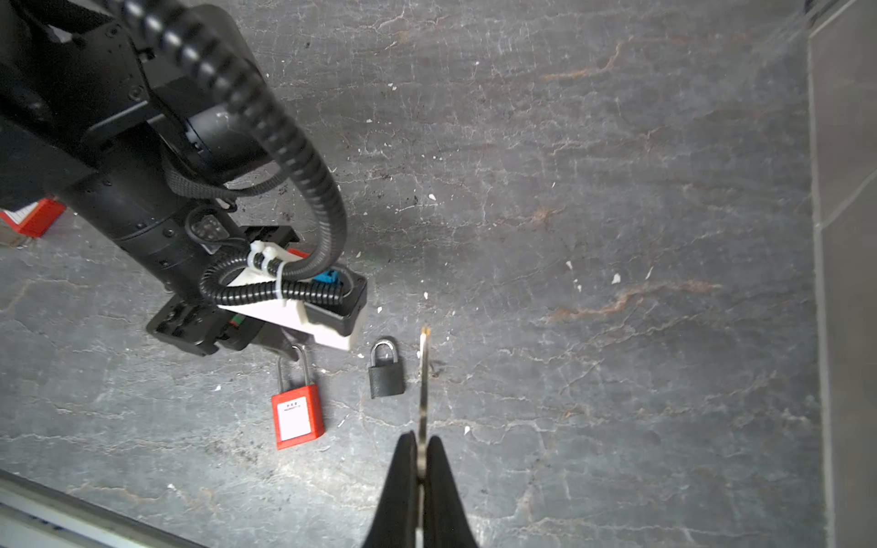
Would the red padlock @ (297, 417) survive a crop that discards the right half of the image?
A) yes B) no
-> A)
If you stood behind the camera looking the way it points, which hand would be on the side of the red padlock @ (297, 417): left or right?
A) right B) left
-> B)
